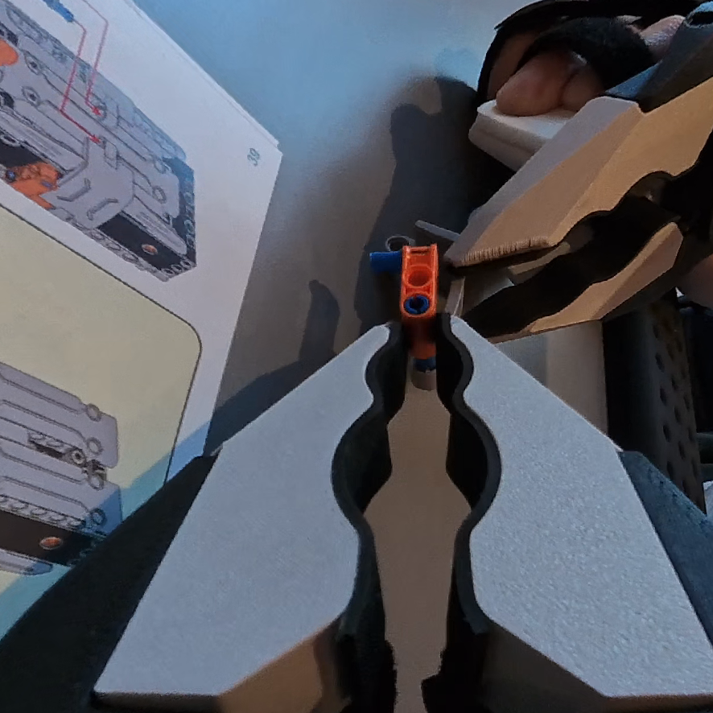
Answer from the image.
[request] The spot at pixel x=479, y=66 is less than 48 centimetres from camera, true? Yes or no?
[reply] yes
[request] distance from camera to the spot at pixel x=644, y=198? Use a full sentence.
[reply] Along the camera's viewing axis, the spot at pixel x=644, y=198 is 21.2 centimetres out.
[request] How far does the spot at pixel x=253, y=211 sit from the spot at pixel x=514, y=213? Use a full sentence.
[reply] The spot at pixel x=253, y=211 lies at a distance from the spot at pixel x=514, y=213 of about 6.4 centimetres.
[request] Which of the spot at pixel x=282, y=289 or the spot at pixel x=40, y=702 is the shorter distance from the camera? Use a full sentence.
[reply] Of the spot at pixel x=282, y=289 and the spot at pixel x=40, y=702, the lower depth value goes to the spot at pixel x=40, y=702.
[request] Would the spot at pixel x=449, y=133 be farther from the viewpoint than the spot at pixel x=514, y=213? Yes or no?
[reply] yes
